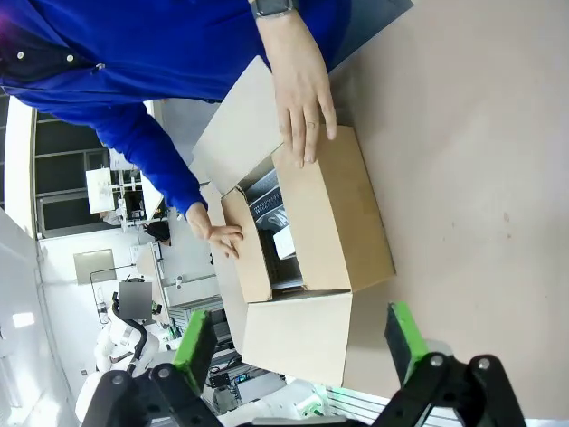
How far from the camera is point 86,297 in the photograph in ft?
15.442

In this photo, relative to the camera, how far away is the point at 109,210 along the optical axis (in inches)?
197.96

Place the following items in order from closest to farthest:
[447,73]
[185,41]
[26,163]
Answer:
[447,73] → [185,41] → [26,163]

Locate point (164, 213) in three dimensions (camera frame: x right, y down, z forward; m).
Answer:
(-1.920, 0.001, 5.011)

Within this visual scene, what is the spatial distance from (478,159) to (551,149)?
96mm

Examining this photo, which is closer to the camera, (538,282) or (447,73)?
(538,282)

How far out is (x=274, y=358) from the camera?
555 millimetres

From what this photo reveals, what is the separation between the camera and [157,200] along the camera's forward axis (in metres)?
1.810

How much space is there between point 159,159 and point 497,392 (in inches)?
27.58

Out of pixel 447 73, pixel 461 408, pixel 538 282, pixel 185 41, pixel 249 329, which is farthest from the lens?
pixel 249 329

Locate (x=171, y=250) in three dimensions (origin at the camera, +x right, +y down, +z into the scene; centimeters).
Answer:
(-182.8, 58.5, 507.9)

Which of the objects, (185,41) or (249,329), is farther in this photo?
(249,329)

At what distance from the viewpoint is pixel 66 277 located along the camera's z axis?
457.6cm

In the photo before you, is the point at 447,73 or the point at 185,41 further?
the point at 185,41

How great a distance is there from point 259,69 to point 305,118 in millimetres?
132

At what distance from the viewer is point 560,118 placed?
0.813ft

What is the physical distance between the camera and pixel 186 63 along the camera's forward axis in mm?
455

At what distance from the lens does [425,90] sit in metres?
0.390

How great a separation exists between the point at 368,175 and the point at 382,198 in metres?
0.043

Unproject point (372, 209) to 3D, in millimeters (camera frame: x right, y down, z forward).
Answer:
(132, -6, 482)

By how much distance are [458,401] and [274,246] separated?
59.1 cm

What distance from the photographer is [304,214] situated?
470mm
